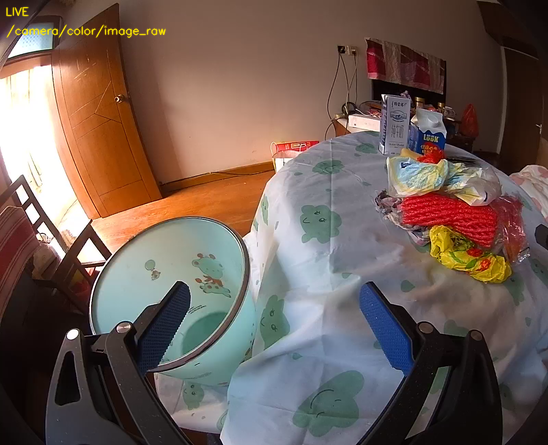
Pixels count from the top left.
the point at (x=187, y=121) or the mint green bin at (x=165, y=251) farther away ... the point at (x=187, y=121)
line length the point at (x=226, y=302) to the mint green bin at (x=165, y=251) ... 0.16m
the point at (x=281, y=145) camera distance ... 1.56m
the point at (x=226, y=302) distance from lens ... 0.39m
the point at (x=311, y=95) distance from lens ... 1.44m
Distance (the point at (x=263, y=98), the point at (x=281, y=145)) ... 0.40m
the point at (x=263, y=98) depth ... 1.42m
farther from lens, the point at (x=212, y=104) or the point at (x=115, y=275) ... the point at (x=212, y=104)
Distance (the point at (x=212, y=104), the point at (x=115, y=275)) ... 1.55m
